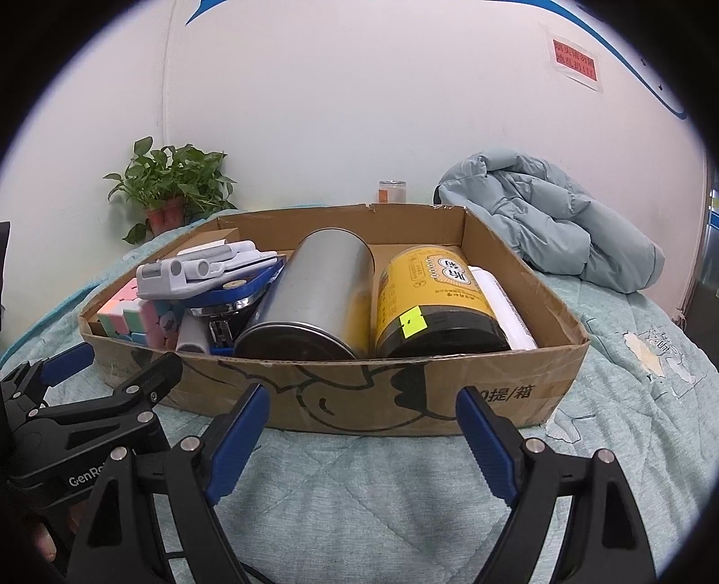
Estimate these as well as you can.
lens-to-silver metal canister @ (x=310, y=296) distance: 16.2 cm
the yellow-labelled jar @ (x=436, y=301) z distance from camera: 14.4 cm
distance from the yellow-labelled jar @ (x=436, y=301) to the silver metal canister @ (x=310, y=296): 7.3 cm
the crumpled blue jacket @ (x=539, y=220) depth value: 36.4 cm
pixel (x=351, y=271) range from camera: 20.6 cm
